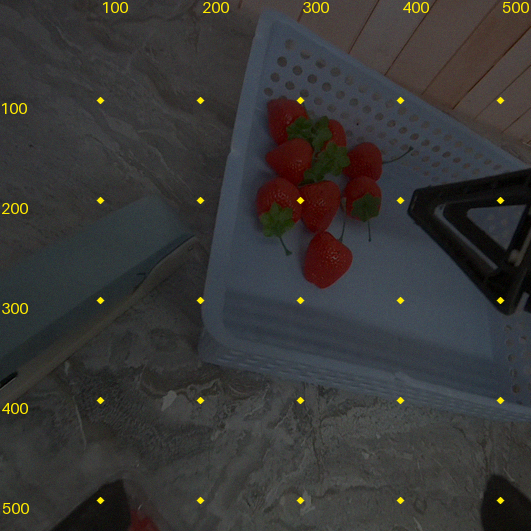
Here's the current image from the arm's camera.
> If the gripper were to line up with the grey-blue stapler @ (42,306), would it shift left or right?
left
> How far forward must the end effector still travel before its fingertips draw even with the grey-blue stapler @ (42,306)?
8.5 cm
